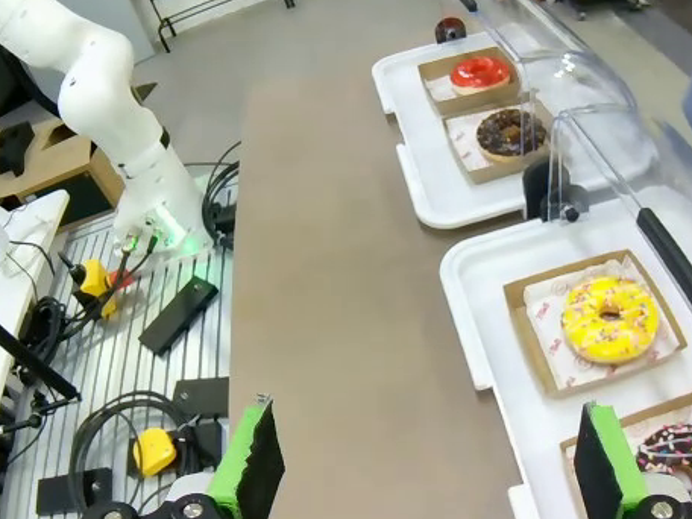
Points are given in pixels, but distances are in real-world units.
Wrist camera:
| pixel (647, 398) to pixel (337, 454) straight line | 29.1 centimetres |
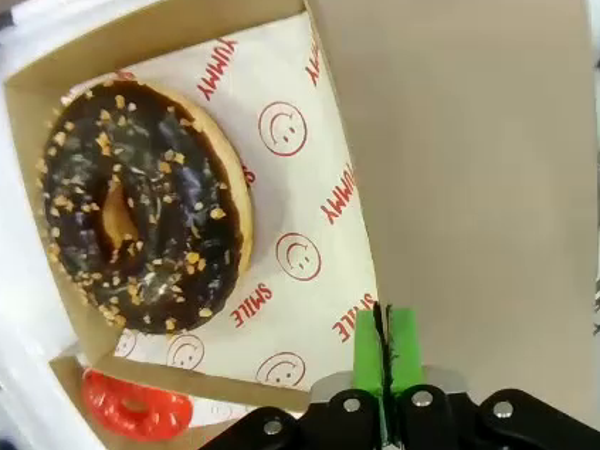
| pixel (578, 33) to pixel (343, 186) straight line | 27.9 centimetres |
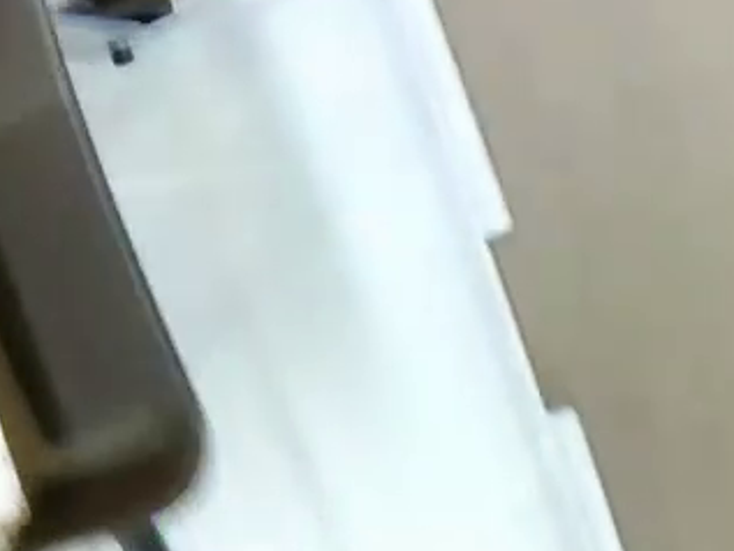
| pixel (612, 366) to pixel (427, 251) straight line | 11.5 centimetres |
